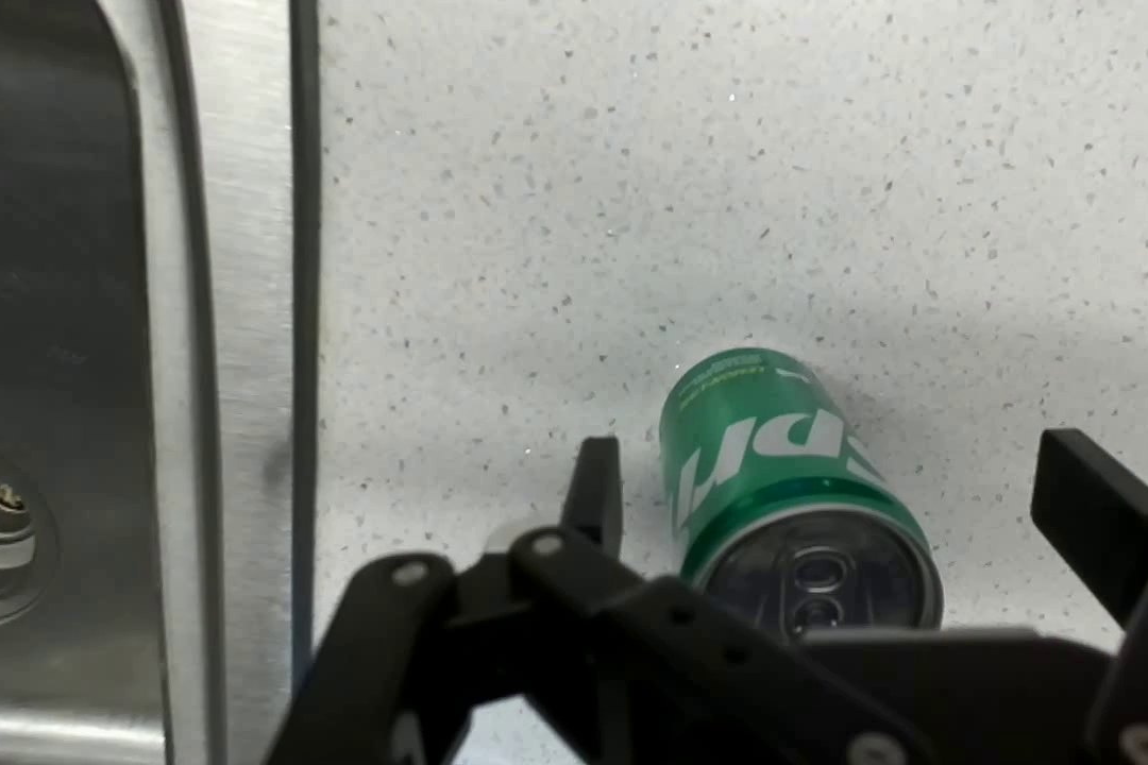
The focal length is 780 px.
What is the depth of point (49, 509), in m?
0.382
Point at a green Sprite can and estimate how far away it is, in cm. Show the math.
Location: (800, 540)
Opposite edges: (672, 515), (883, 479)
Span in the image = √((883 − 672)² + (515 − 479)²) = 214 px
Actual span ≈ 4.8 cm
Distance = focal length × actual span / span in the image = 780 × 4.8 / 214 = 17.5 cm
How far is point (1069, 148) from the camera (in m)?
0.233
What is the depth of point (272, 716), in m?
0.266
